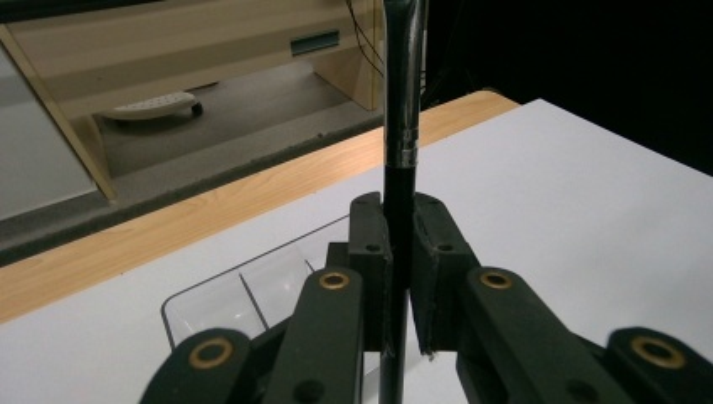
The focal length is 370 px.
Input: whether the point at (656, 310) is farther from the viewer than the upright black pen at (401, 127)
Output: Yes
